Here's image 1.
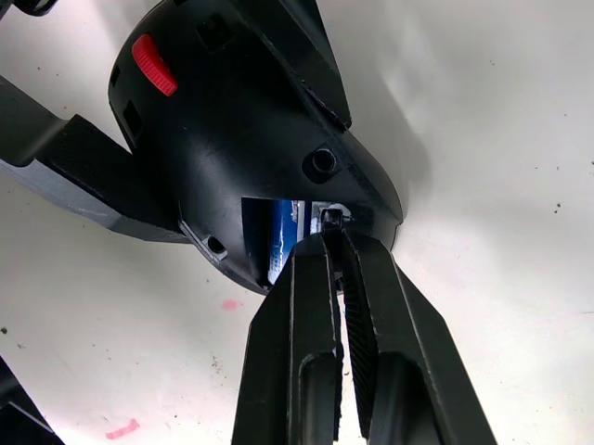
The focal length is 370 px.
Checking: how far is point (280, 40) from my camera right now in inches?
approximately 3.5 inches
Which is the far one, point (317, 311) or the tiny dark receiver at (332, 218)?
the tiny dark receiver at (332, 218)
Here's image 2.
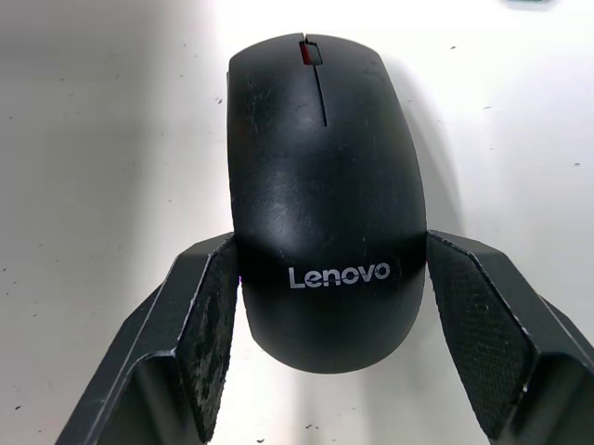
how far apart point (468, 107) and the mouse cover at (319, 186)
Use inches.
approximately 3.7 inches
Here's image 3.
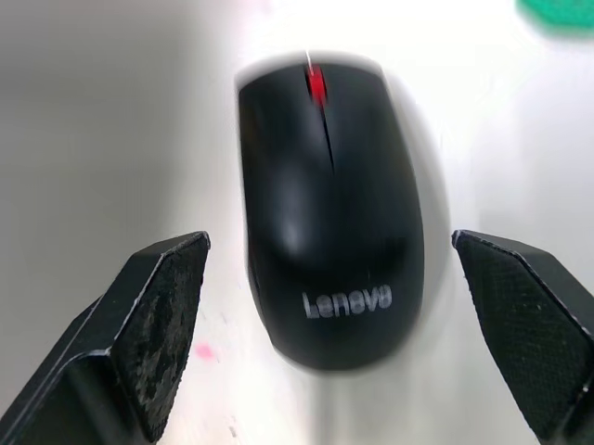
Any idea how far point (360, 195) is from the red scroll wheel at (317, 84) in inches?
approximately 1.7 inches
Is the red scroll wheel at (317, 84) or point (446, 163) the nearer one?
the red scroll wheel at (317, 84)
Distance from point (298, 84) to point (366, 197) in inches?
approximately 1.8 inches
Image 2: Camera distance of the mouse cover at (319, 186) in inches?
approximately 3.5 inches
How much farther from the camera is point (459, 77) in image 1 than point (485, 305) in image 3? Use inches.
0.8 inches
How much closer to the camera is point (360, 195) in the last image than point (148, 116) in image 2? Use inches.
1.3 inches
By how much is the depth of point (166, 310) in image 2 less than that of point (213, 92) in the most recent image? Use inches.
3.6 inches
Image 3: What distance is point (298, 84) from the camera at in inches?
approximately 4.8 inches
